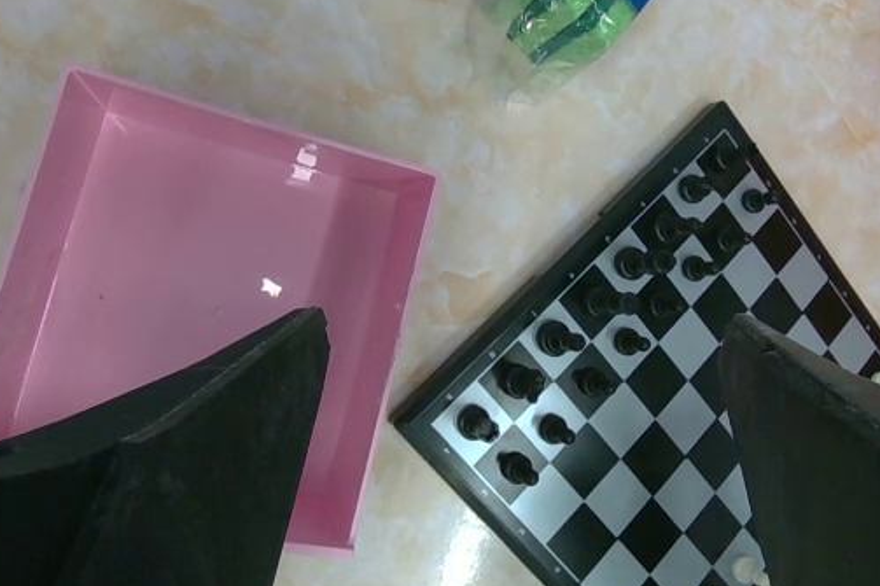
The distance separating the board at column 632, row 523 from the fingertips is 289 mm.
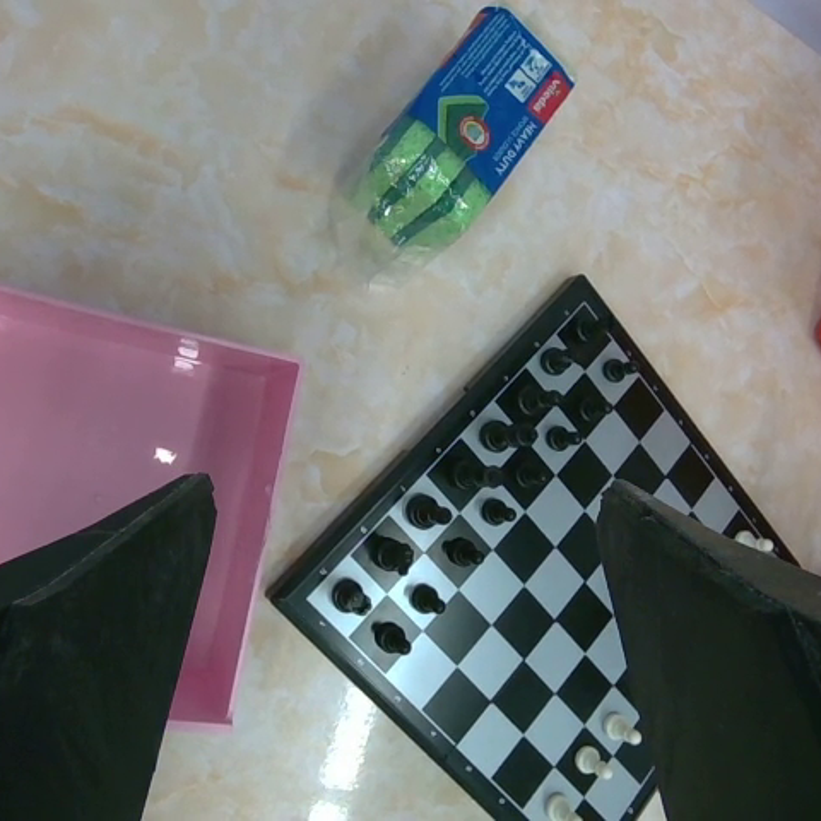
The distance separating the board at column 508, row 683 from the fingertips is 296 mm.
